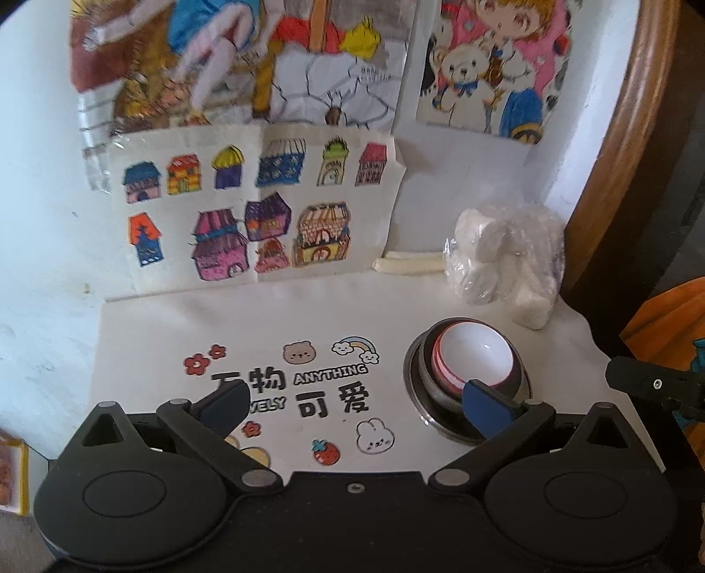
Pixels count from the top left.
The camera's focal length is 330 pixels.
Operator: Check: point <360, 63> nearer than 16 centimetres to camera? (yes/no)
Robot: No
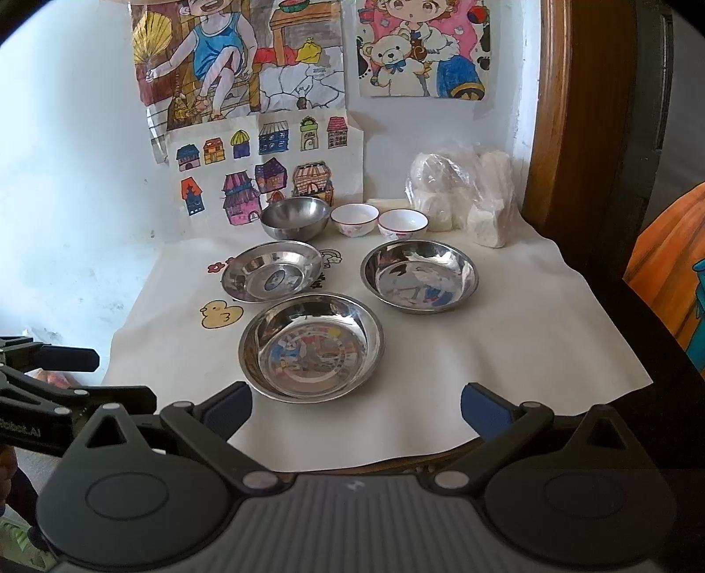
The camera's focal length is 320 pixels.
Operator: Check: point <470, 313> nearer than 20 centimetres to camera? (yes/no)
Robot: No
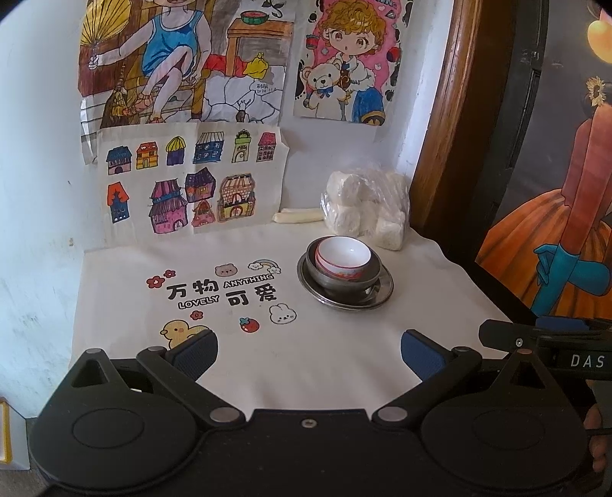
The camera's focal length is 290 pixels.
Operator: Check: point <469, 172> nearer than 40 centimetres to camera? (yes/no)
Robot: No
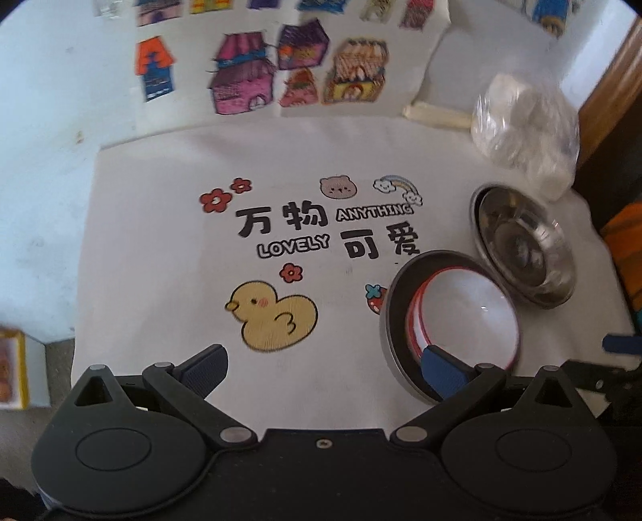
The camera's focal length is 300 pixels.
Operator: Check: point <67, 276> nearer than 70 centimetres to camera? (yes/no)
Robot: Yes
